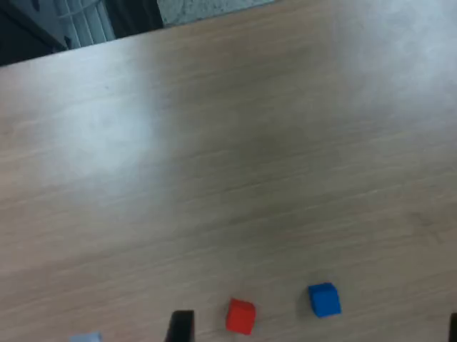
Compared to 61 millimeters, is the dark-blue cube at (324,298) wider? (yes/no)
no
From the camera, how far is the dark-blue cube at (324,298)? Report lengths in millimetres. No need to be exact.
447 millimeters
